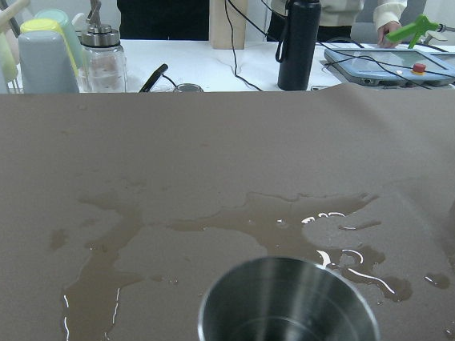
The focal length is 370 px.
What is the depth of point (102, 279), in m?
0.25
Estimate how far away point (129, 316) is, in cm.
22.9
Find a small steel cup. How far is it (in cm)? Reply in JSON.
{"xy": [288, 328], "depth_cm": 13.7}
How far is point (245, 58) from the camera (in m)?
1.03
